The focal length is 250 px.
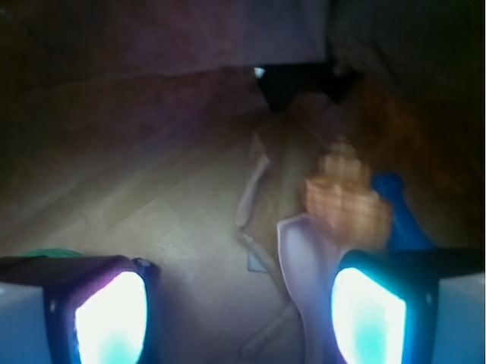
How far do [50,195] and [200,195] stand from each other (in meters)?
0.076

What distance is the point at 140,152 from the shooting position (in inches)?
5.17

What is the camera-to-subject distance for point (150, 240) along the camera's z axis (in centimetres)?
12.0

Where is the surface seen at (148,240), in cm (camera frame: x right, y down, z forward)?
(-4.0, 2.7, 12.0)

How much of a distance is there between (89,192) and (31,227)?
3.4 cm

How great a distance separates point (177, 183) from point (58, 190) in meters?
0.061

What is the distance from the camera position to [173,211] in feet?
0.409

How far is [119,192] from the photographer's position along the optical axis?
12.7cm

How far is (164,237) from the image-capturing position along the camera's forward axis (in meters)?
0.120

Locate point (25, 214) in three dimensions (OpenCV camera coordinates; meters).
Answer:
(-0.103, 0.015, 0.119)

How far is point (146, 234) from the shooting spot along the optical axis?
121mm

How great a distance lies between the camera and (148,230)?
0.121 metres

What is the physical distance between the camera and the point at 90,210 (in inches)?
4.87

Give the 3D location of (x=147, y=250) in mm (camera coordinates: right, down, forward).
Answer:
(-40, 31, 119)

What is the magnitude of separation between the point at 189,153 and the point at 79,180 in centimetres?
5.8

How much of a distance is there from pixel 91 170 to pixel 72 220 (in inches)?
1.06

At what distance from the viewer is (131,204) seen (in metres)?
0.125
